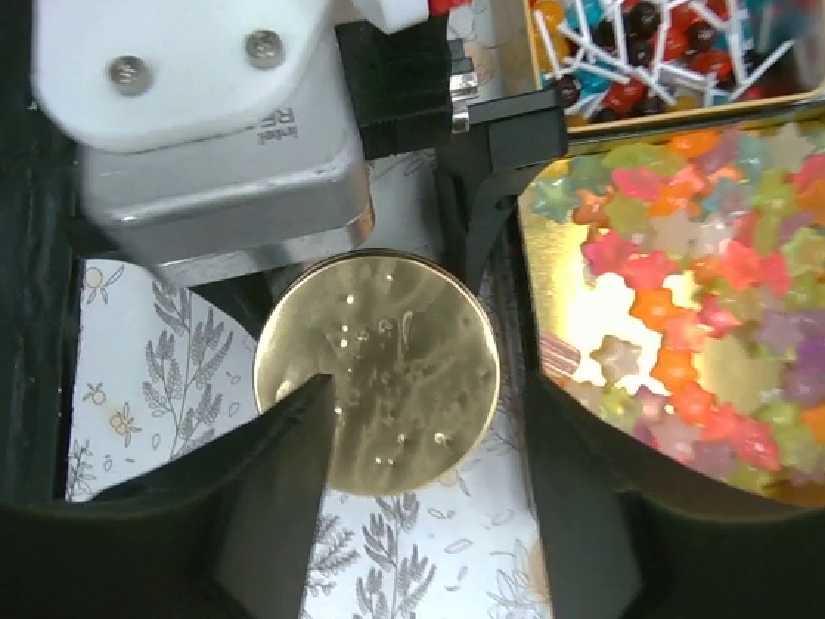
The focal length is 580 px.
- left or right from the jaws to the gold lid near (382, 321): left
